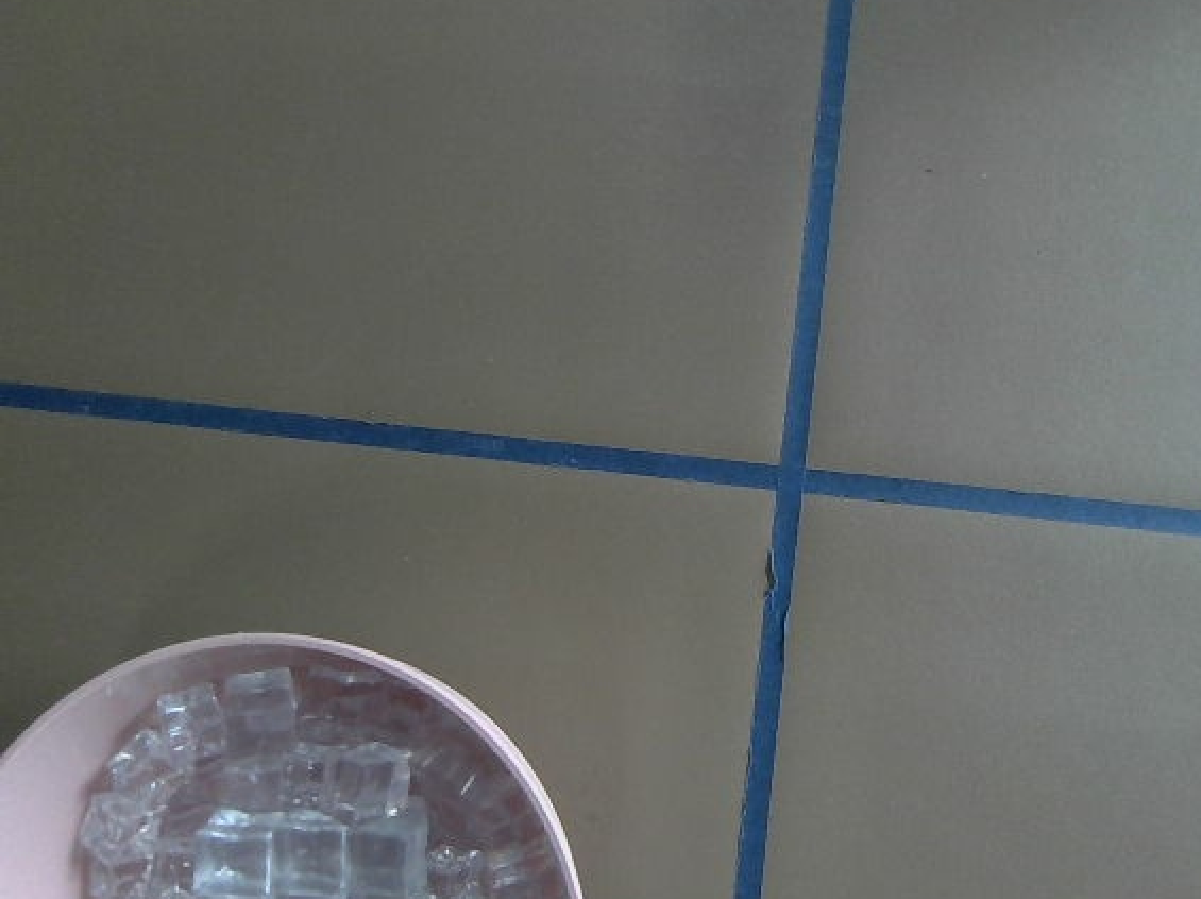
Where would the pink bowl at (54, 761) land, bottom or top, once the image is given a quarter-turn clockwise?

top

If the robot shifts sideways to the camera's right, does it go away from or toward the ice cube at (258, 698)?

away from

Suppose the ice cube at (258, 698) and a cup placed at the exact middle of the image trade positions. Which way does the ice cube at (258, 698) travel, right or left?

right

